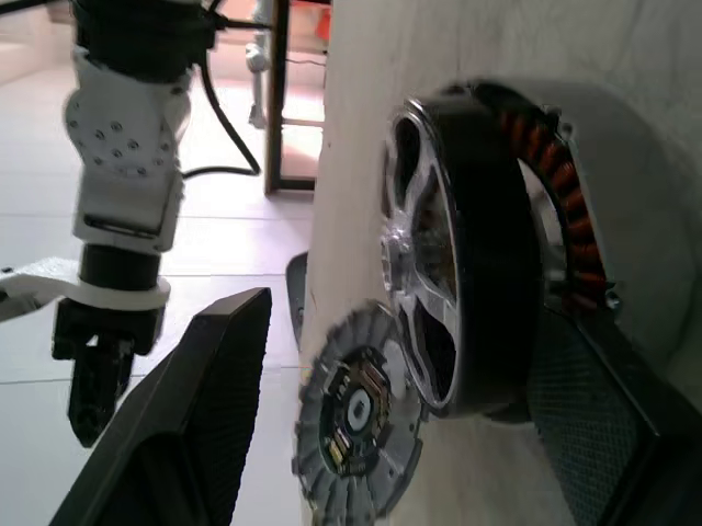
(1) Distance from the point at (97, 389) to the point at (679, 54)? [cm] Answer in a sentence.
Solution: The actual distance between the point at (679, 54) and the point at (97, 389) is close to 25.1 cm.
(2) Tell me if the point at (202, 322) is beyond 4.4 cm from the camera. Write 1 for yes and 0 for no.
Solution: 1
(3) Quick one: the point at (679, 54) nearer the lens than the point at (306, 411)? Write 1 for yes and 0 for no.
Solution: 1
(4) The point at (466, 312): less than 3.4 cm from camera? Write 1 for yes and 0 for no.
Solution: 0
